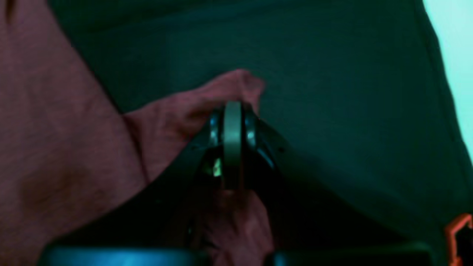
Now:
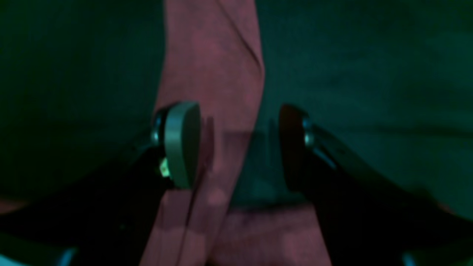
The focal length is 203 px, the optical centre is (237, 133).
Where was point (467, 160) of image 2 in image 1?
[288, 15]
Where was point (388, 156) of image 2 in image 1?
[186, 40]
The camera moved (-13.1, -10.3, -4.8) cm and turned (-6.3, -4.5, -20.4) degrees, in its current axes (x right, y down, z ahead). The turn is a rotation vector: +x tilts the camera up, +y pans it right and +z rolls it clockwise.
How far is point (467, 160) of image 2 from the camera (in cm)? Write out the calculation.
In image 1: (288, 15)
Lens distortion: too large to triangulate
Depth: about 17.8 cm
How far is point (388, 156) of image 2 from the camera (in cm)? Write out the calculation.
In image 1: (186, 40)
Lens distortion: small
With the camera's turn undone = (186, 40) rotated by (6.3, 4.5, 20.4) degrees = (241, 3)
Shift in y = 3 - 156 = -153 px
Pixels from centre = 3 - 133 = -130 px
Depth = (focal length * move down - pixels from centre * move ahead) / shift = (203 * (-10.3) - (-130) * (-4.8)) / (-153) = (-2090.9 - 624) / (-153) = -2714.9 / (-153) = 17.7 cm
